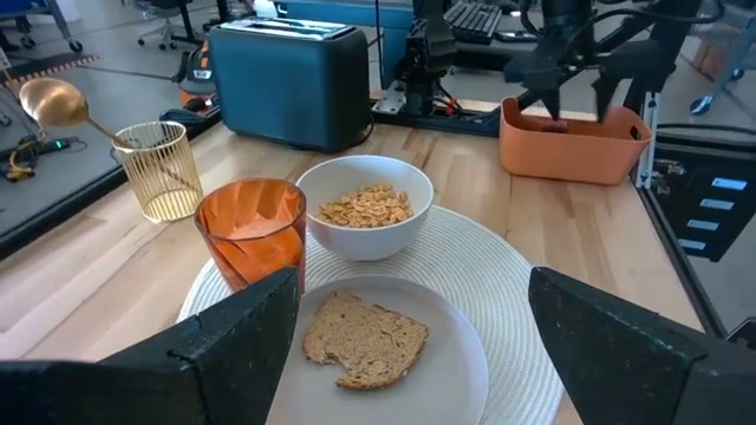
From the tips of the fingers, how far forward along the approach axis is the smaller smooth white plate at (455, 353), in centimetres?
17
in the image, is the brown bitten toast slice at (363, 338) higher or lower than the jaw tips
lower
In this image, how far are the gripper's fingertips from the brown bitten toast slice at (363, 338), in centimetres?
24
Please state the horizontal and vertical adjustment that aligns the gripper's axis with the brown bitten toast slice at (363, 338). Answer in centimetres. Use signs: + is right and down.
(-3, 16)
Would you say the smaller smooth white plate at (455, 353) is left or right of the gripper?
right
